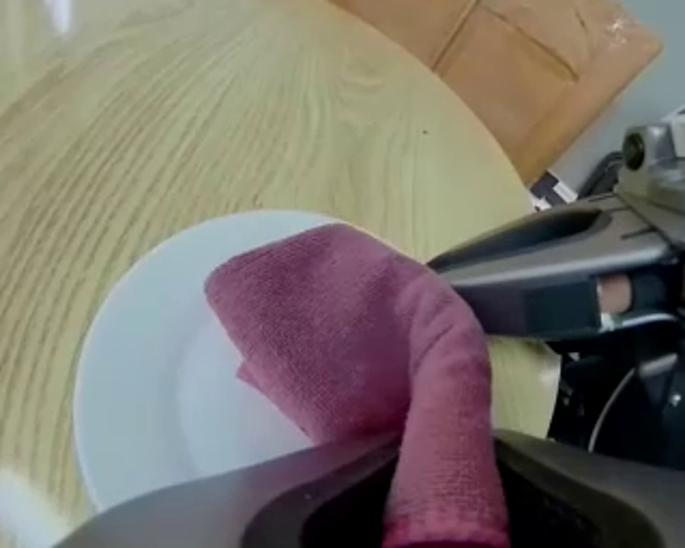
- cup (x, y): Not visible
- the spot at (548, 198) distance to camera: 0.935 metres
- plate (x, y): (155, 383)
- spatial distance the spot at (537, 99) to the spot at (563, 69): 0.099 metres
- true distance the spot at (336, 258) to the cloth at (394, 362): 0.047 metres
